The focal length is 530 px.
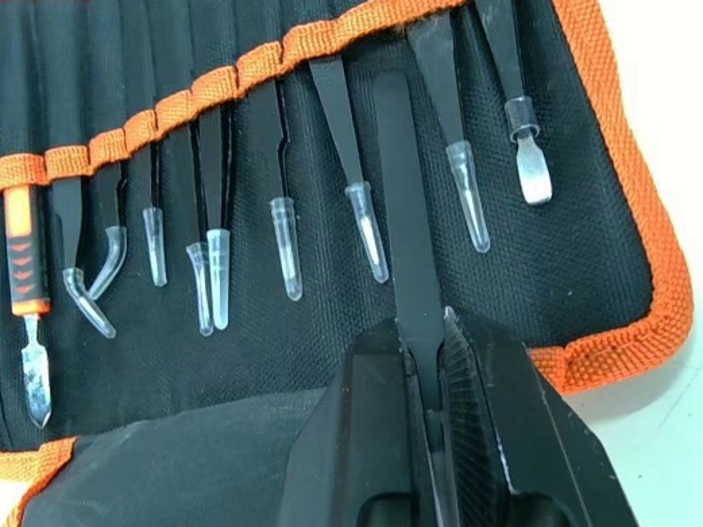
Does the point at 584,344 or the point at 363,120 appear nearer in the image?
the point at 584,344

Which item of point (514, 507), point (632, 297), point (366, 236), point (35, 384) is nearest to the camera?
point (514, 507)

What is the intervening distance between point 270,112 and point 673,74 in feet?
0.316

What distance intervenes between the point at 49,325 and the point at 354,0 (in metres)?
0.137

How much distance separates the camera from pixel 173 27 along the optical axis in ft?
0.549

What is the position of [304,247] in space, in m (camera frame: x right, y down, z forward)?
(-0.012, -0.004, 0.137)

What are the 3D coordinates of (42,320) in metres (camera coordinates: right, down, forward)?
(-0.100, 0.018, 0.175)

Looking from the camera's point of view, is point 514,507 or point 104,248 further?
point 104,248

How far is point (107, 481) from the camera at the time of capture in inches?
5.25

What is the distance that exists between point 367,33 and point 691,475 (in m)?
0.123

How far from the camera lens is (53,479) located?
146 millimetres

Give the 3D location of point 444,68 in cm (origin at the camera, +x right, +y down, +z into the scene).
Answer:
(2.2, -4.7, 12.7)

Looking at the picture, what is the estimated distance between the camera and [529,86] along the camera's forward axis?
11.9 centimetres

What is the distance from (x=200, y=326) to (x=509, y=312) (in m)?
0.086

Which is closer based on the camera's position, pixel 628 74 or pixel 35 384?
pixel 628 74

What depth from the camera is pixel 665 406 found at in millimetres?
95

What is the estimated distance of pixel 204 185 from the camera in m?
0.155

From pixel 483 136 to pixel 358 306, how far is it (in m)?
0.050

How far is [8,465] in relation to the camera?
16.9 cm

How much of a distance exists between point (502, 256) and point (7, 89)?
0.590ft

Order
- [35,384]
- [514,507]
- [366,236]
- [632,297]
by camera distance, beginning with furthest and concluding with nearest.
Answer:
[35,384] → [366,236] → [632,297] → [514,507]

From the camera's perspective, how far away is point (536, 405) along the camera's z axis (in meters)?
0.066

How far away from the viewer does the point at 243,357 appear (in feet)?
0.469
